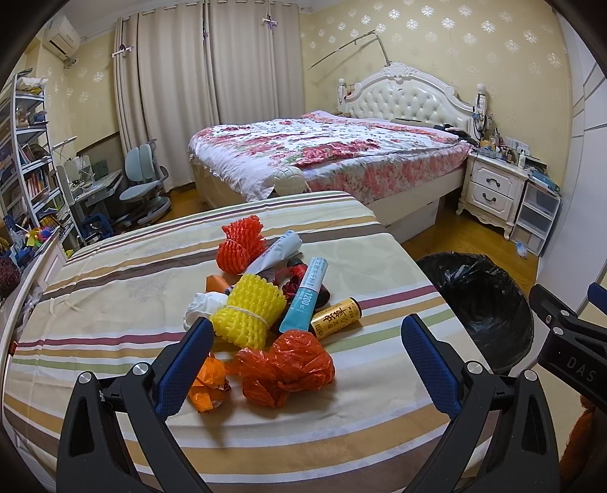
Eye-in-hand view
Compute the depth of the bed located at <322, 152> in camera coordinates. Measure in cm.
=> Estimated at 78.9 cm.
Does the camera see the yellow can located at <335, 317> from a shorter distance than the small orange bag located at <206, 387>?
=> no
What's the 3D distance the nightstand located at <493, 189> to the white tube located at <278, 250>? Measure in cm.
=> About 183.1 cm apart.
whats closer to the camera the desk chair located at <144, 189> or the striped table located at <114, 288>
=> Looks like the striped table.
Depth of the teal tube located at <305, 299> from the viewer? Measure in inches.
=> The depth is 8.2 in.
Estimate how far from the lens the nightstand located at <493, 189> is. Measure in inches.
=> Around 50.5 in.
